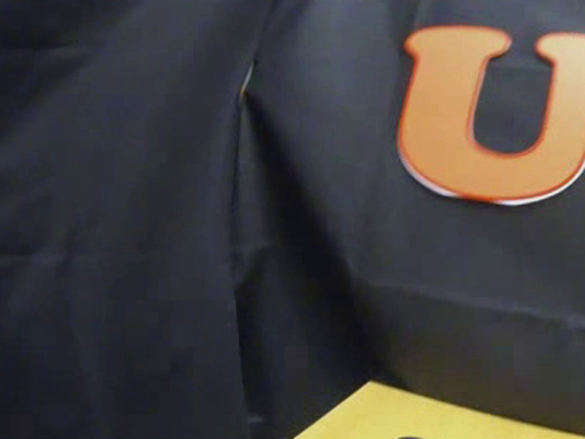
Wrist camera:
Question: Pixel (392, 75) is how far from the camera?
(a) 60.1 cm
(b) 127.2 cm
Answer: a

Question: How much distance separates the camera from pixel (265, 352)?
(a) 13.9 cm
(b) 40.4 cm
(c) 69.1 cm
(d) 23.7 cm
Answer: c

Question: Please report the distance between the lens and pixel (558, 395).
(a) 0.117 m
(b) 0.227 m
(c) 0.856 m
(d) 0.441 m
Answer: d

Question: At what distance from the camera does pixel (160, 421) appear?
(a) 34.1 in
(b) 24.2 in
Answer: b

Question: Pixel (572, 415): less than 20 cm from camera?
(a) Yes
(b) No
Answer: b

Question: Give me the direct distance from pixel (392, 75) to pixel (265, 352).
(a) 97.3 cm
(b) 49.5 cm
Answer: b

